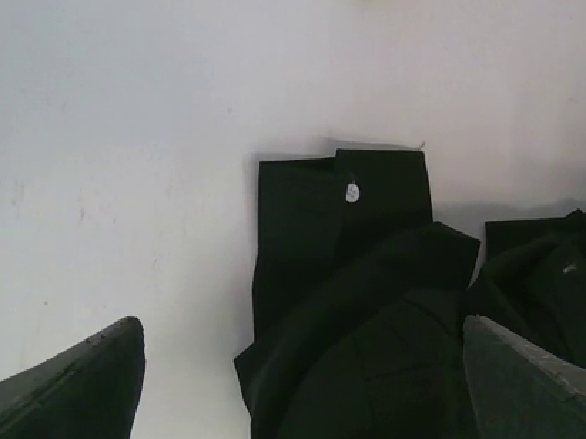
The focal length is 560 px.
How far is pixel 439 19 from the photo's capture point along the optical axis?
40.0 centimetres

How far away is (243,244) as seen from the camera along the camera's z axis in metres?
0.336

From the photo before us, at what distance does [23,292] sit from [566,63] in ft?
1.350

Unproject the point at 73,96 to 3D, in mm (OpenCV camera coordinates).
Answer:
(-123, -69, 320)

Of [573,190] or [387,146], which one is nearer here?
[387,146]

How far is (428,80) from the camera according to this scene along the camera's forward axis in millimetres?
390

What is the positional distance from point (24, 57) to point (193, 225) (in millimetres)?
129

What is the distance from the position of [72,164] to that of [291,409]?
0.181m

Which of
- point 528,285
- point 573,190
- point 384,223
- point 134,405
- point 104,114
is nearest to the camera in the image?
point 134,405

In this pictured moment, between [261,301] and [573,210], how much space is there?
251 millimetres

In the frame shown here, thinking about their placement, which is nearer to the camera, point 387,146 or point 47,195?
point 47,195

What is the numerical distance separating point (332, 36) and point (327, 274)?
15.8 centimetres

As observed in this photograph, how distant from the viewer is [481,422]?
0.131 meters

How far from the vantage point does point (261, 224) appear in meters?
0.336

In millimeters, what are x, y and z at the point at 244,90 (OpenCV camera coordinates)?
(-30, -79, 350)

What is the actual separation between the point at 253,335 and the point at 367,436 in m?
0.110

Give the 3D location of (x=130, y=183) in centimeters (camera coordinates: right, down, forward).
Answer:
(-9.2, -2.0, 32.2)

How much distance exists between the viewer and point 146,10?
0.339 meters

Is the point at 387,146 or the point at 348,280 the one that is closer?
the point at 348,280

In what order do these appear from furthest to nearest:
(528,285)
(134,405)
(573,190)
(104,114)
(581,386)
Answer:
1. (573,190)
2. (104,114)
3. (528,285)
4. (134,405)
5. (581,386)

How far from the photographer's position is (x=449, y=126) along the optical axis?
1.280 feet

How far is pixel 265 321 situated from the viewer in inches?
12.92

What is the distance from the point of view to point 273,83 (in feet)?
1.168
